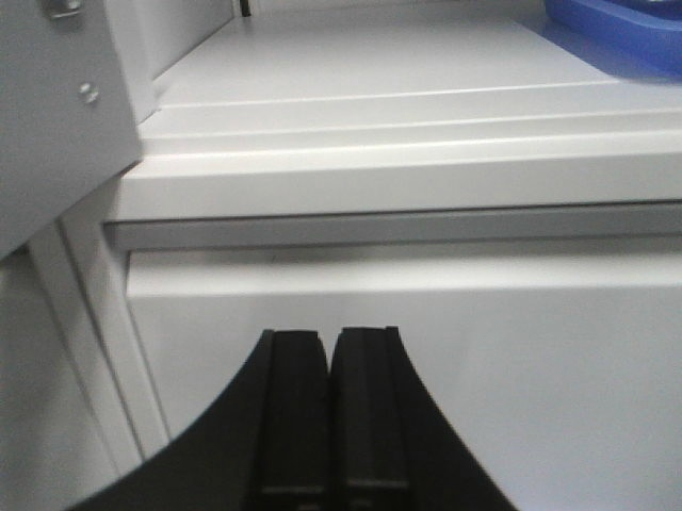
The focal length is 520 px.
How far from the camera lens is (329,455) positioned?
7.6 centimetres

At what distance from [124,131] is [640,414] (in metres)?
0.283

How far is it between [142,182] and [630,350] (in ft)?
0.780

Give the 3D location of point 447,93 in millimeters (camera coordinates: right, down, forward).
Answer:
(67, -78, 298)

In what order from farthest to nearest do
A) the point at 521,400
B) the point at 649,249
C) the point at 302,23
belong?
the point at 302,23, the point at 521,400, the point at 649,249

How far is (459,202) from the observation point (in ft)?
0.741

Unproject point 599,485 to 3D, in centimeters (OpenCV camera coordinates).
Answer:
(15.4, 14.5, 30.3)

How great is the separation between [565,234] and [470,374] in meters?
0.083

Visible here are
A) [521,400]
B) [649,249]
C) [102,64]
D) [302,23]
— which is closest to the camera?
[102,64]

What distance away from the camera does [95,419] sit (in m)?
0.300

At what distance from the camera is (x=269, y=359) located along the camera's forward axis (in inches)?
3.95

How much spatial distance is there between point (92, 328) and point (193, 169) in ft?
0.366

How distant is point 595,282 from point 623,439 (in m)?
0.103

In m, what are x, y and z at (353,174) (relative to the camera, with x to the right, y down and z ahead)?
(0.010, -0.024, 0.219)

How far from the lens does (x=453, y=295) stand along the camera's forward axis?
24.0 cm

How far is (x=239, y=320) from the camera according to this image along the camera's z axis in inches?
10.25

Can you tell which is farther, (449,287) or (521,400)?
(521,400)

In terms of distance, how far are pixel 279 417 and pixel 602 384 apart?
23.2 centimetres

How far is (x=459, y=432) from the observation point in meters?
0.281

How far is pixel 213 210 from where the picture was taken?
0.233 metres

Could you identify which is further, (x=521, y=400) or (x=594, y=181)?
(x=521, y=400)

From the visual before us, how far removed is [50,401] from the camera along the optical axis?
0.289 metres
